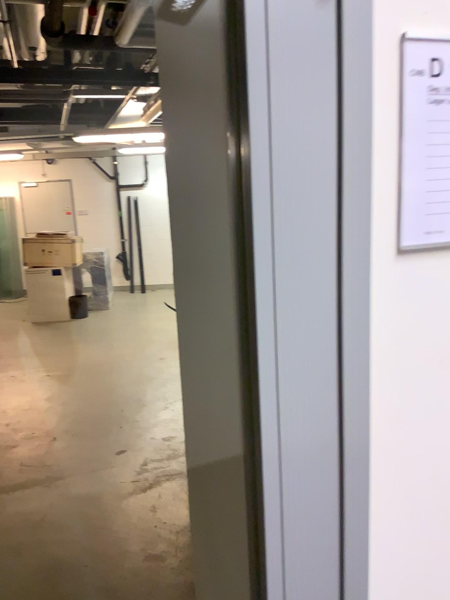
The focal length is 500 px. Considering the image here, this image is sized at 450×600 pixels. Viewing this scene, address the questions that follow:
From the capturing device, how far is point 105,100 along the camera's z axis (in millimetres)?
2461

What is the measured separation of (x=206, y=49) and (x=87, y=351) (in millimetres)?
2004

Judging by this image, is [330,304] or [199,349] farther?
[199,349]

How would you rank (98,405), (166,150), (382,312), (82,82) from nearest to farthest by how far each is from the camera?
(382,312)
(166,150)
(82,82)
(98,405)

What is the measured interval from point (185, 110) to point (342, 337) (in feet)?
2.26

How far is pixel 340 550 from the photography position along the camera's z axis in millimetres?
583

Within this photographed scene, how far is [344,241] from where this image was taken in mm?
514

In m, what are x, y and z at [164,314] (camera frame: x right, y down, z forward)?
(-0.33, 0.11, 2.74)

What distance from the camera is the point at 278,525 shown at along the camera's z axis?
0.55 meters

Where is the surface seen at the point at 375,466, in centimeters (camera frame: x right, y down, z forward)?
(18, 20, 59)

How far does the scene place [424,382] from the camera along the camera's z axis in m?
0.59

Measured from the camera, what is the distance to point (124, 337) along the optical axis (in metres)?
2.68

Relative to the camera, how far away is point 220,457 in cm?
107

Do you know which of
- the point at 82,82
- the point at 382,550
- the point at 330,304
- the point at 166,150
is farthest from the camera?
the point at 82,82

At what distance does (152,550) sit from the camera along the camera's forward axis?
2.70 metres

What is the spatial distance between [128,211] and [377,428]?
86.4 inches

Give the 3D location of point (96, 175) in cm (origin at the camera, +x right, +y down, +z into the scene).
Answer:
(-64, -59, 251)

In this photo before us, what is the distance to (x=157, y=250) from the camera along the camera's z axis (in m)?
2.69

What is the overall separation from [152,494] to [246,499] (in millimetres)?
2646

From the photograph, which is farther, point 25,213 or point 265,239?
point 25,213

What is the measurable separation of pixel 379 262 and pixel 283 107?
19cm

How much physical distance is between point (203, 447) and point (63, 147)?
1.80m

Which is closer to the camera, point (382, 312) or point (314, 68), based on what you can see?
point (314, 68)
